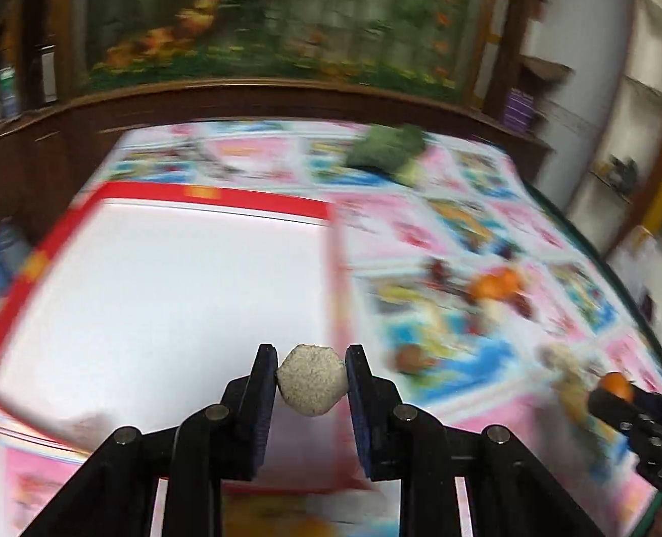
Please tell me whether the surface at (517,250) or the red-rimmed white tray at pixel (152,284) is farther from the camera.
The surface at (517,250).
